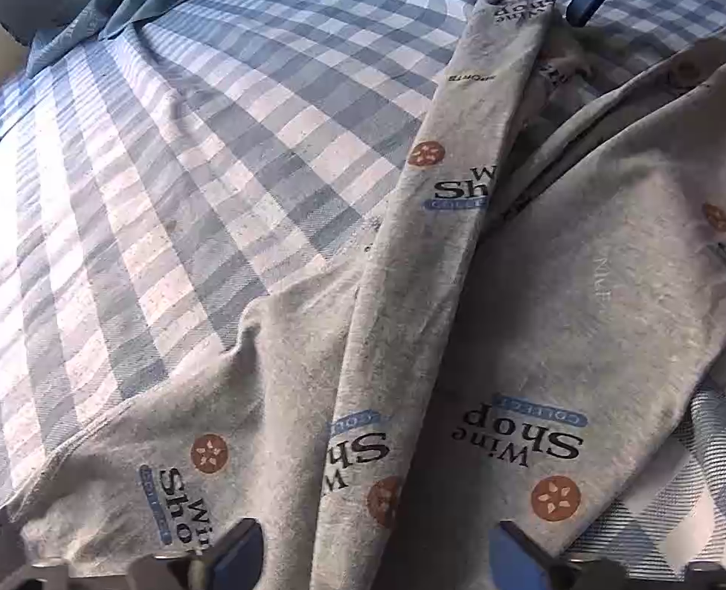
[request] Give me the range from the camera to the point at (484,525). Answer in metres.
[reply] That's 0.168 metres.
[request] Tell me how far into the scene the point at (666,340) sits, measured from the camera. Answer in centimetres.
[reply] I'd estimate 17.0 centimetres.
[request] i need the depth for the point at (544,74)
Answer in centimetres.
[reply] 25.5 centimetres or so.
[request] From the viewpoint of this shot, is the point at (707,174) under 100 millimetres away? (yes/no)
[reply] no
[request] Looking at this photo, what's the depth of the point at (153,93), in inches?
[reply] Around 17.8 inches.
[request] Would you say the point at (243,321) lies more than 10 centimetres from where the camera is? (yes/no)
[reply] yes
